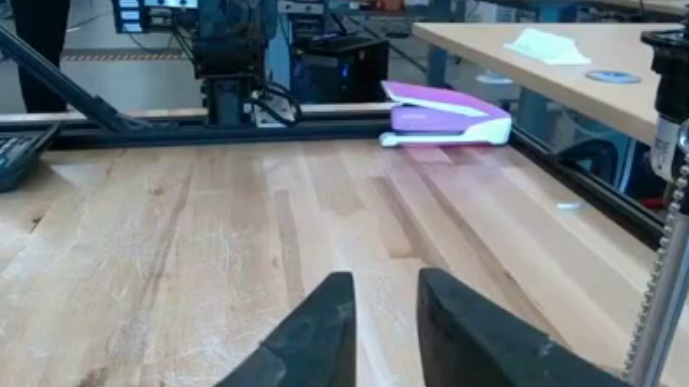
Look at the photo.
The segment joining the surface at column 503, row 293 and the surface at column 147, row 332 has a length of 10 inches.
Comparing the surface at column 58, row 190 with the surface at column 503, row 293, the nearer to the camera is the surface at column 503, row 293.
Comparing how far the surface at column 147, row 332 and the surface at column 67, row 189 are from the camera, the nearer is the surface at column 147, row 332.
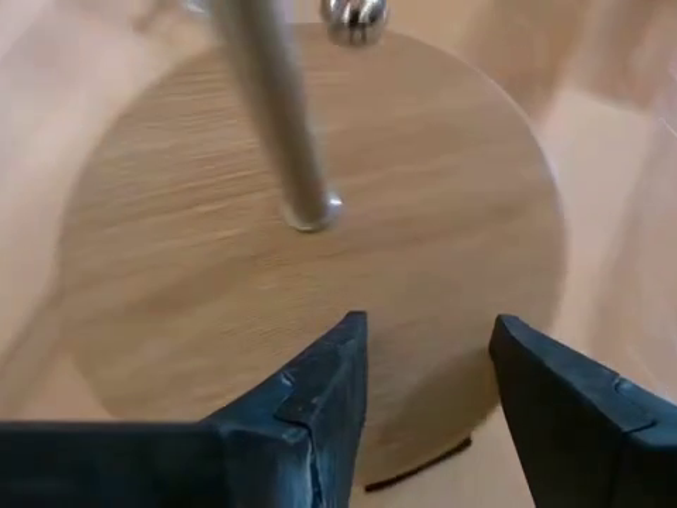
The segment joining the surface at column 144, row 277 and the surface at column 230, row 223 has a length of 1 inch.
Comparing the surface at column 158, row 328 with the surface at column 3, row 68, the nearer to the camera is the surface at column 158, row 328.
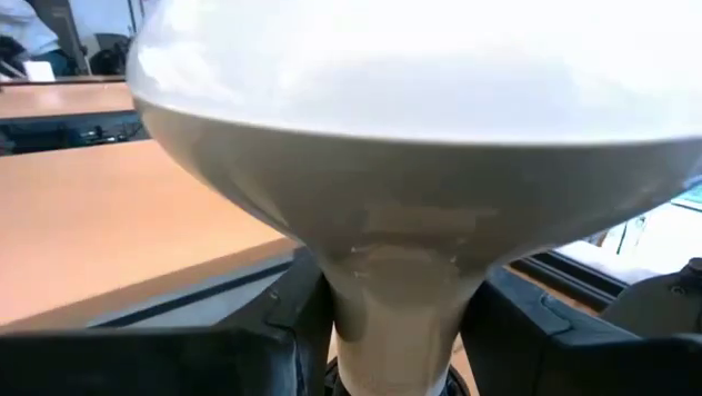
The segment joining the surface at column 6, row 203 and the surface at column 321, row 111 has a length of 31 inches.
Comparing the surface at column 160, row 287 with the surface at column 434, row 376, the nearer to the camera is the surface at column 434, row 376.
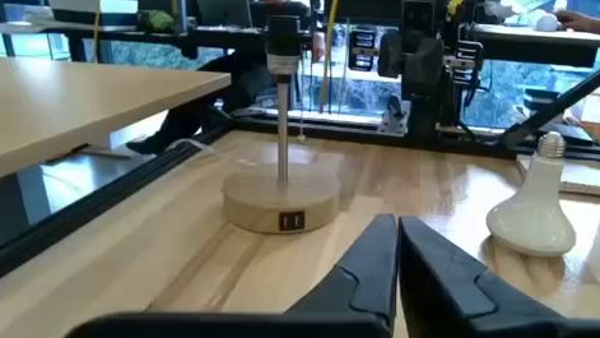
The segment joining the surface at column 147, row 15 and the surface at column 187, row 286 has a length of 94 inches.
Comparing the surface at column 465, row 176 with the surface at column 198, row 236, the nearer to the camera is the surface at column 198, row 236.
